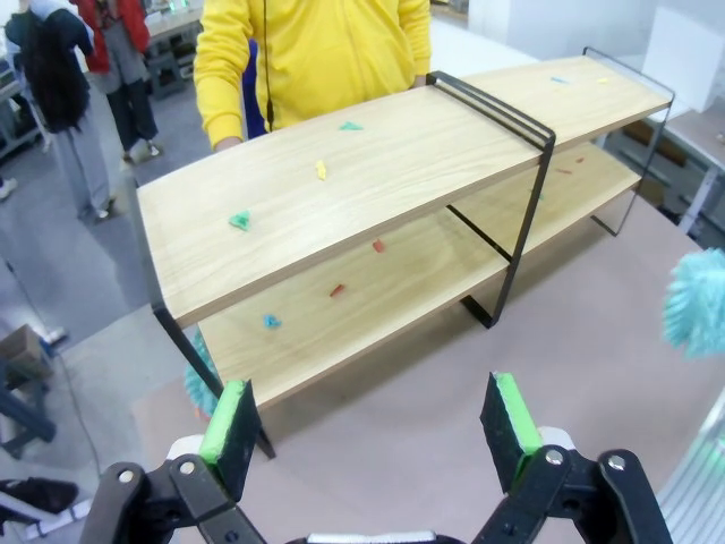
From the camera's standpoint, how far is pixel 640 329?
636 mm

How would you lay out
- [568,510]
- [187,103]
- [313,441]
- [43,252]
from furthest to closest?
[187,103] > [43,252] > [313,441] > [568,510]

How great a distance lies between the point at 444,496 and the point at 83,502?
1467mm

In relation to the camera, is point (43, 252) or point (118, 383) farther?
point (43, 252)

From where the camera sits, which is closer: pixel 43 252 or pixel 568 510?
pixel 568 510

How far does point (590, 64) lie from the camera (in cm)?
59.6

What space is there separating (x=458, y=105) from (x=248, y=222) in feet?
0.979

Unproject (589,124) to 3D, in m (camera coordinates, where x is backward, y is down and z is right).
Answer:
(-0.445, -0.197, 0.291)

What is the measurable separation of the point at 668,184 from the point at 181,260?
274.5cm

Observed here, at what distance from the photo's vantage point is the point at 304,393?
0.603m

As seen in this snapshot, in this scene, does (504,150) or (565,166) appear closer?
(504,150)

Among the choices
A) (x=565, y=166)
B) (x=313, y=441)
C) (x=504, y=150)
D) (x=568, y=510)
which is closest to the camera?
(x=568, y=510)

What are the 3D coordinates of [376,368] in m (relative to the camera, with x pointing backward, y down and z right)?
(-0.626, 0.141, 0.022)

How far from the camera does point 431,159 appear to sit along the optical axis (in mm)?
392

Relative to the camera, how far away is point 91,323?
1704 millimetres

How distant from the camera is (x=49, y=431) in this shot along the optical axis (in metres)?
1.291

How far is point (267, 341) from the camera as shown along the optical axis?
1.574 feet

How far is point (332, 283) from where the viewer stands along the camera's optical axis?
1.751 ft

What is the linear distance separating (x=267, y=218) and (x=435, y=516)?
0.429 m

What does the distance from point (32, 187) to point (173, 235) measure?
3505 millimetres

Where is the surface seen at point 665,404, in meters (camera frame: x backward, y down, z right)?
(-0.537, 0.213, 0.513)

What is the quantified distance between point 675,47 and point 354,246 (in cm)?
205.6

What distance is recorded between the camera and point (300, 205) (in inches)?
13.93
